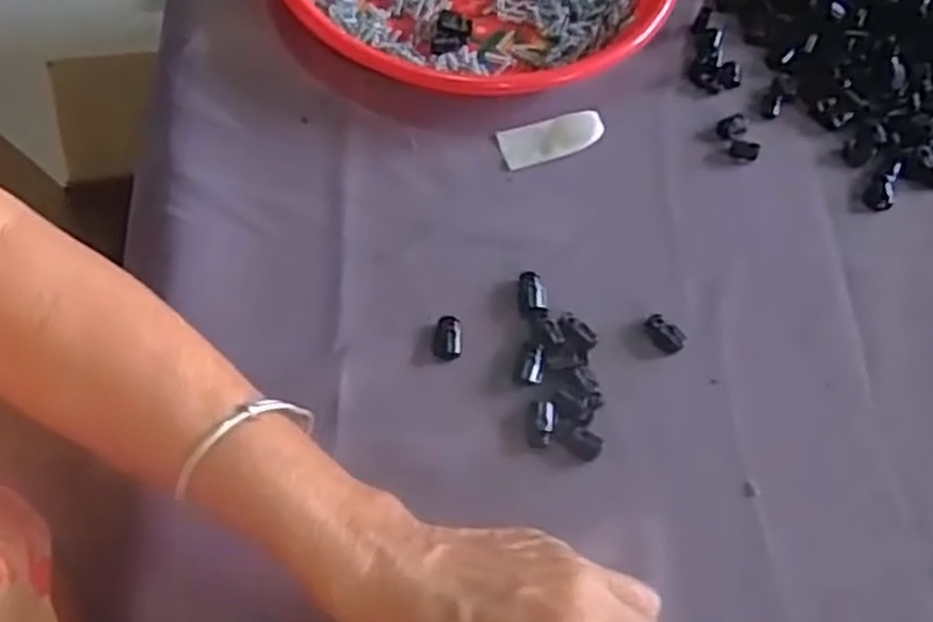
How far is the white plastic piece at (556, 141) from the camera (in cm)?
46.2
